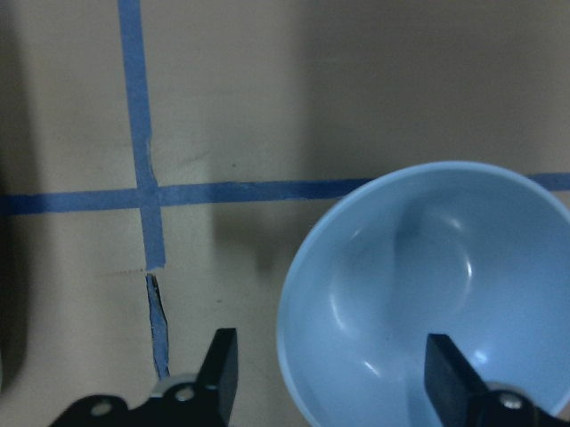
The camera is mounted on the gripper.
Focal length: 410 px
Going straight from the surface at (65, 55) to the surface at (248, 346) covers 7 inches.
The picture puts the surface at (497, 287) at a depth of 8 inches.
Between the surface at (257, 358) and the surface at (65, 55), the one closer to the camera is the surface at (65, 55).
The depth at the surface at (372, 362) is 8 inches.
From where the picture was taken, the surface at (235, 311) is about 9 inches away.
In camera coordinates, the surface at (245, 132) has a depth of 8 inches.
